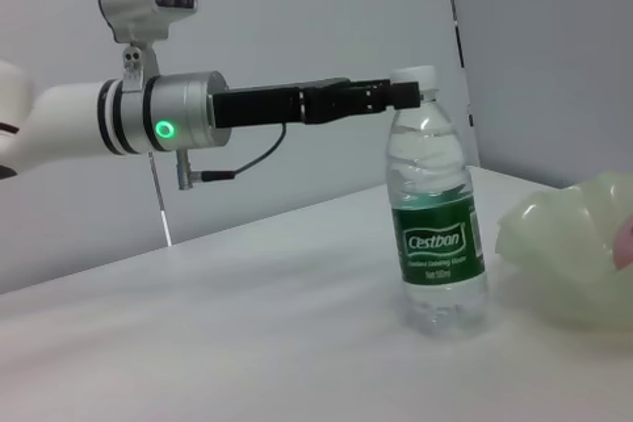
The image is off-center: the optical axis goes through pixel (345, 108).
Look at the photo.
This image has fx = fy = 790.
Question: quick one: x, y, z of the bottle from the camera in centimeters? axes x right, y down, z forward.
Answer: [5.8, 4.8, 54.7]

